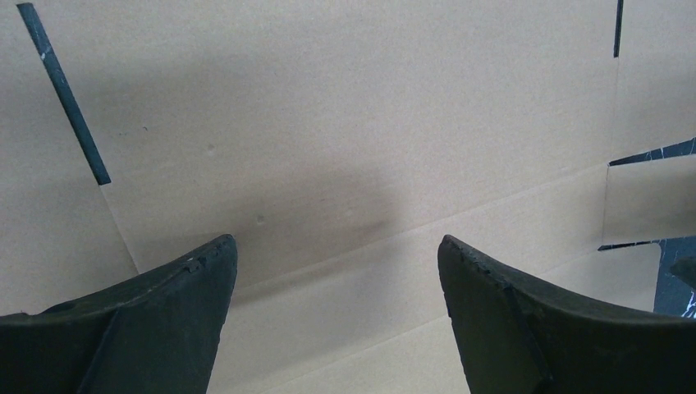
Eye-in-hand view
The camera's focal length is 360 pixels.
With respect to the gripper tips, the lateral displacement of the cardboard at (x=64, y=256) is 3.9 in to the left.
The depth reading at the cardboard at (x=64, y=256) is 5.1 in.
